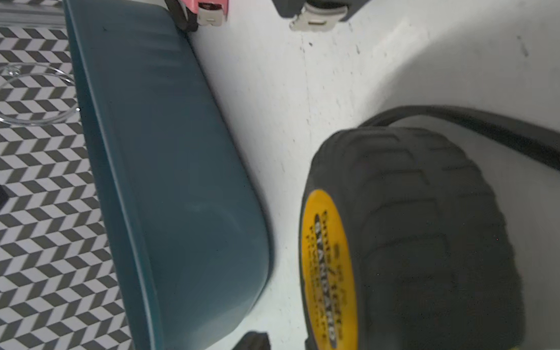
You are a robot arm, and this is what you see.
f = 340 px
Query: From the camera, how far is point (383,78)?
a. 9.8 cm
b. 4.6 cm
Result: a
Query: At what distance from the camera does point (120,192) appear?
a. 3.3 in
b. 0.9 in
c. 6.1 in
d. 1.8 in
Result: c
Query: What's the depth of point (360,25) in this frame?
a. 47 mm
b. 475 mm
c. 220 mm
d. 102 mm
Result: d
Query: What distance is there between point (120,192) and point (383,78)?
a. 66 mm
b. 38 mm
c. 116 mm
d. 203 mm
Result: c
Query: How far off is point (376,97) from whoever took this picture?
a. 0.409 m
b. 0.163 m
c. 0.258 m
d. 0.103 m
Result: d
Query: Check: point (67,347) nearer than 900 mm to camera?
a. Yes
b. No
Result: a
